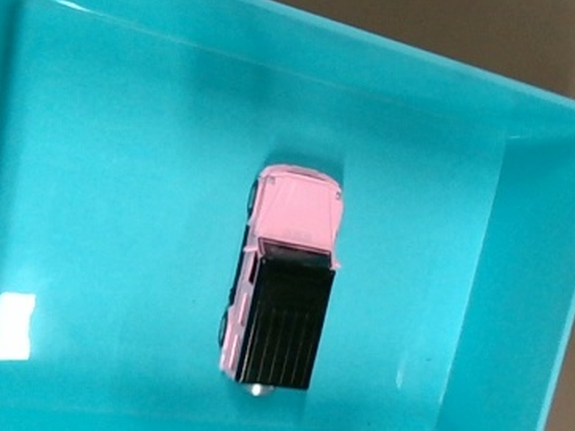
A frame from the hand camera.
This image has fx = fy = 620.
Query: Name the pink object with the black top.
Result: toy car
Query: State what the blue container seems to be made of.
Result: plastic
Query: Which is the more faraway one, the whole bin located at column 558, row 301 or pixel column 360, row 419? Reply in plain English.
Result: Pixel column 360, row 419.
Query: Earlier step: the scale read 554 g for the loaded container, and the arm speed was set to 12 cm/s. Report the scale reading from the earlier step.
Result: 554 g
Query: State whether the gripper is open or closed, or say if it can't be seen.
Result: gripper not visible
